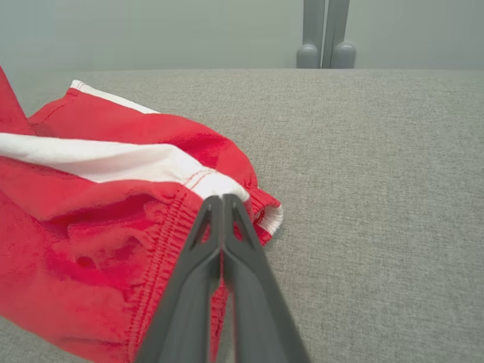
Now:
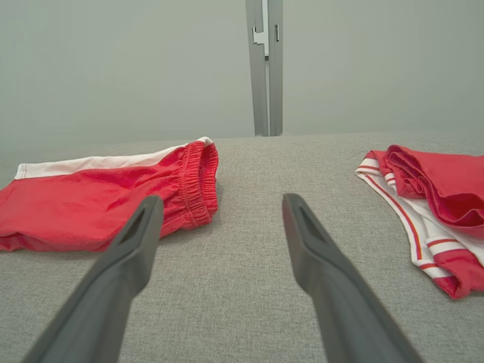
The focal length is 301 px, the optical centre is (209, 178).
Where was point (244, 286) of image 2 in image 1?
out of view
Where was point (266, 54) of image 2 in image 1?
out of view
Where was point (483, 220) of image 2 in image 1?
out of view
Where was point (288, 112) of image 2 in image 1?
[356, 9]
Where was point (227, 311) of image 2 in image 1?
out of view
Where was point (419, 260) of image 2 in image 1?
out of view
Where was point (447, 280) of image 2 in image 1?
out of view
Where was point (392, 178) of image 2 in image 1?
out of view
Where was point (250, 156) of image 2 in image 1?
[294, 130]
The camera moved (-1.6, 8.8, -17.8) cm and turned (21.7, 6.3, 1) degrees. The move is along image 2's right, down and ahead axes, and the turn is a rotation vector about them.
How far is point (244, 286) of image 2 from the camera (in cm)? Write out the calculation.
In image 1: out of view, so can't triangulate
Depth ≈ 24.3 cm
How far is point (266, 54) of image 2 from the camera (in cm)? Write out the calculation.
In image 1: out of view, so can't triangulate
Depth ≈ 70.3 cm
